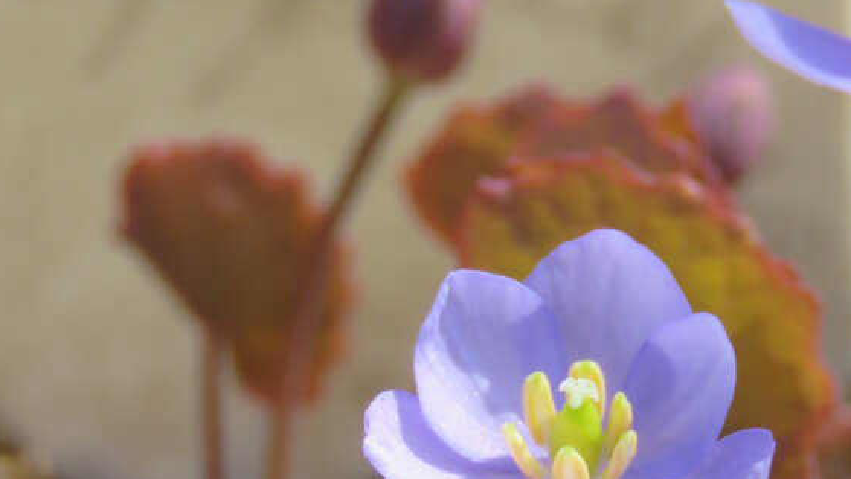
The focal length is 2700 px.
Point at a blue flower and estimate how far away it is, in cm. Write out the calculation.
Position in the image: (571, 412)
Endpoints: (369, 409), (769, 433)
Apparent size = sqrt((769 - 369)**2 + (433 - 409)**2) = 401 px
Actual size ~ 2.6 cm
Depth = focal length * actual size / apparent size = 2700 * 2.6 / 401 = 17.5 cm
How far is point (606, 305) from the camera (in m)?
0.181
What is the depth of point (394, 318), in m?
0.307
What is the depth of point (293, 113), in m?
0.301
